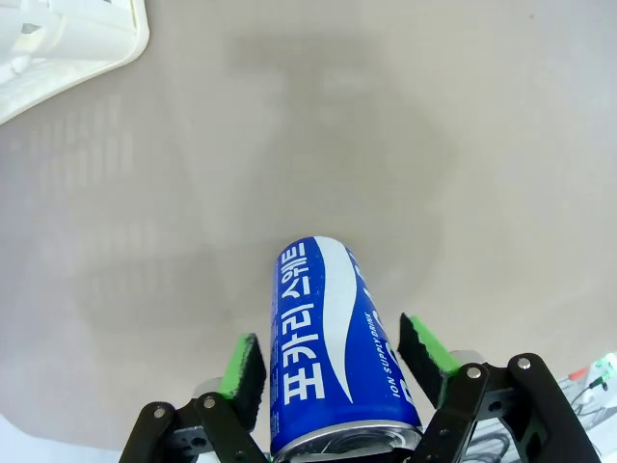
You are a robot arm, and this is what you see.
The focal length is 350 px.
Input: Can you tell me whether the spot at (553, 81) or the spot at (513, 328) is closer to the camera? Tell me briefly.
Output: The spot at (553, 81), I think.
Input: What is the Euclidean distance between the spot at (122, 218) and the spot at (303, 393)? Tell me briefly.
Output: I'd say 15.4 cm.
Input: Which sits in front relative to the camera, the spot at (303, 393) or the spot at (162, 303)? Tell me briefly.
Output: The spot at (303, 393) is the nearer one.
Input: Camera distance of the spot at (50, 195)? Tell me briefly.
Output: Roughly 18.1 cm.
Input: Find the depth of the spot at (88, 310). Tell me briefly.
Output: It's roughly 21.7 cm from the lens.
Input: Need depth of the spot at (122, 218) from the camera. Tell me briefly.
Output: The camera is 19.1 cm from the spot at (122, 218).
